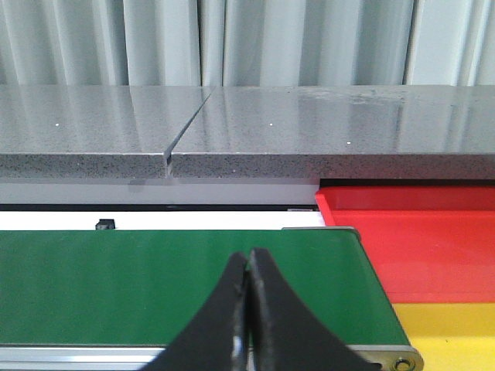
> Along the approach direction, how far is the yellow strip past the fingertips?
175 millimetres
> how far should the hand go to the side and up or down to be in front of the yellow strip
181 millimetres to the right, 183 millimetres down
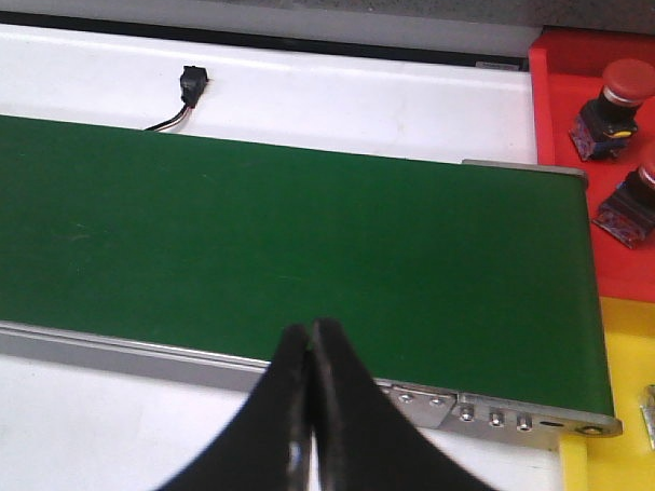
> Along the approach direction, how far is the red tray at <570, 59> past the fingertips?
386 millimetres
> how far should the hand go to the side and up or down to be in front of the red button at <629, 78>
217 millimetres to the right, 33 millimetres up
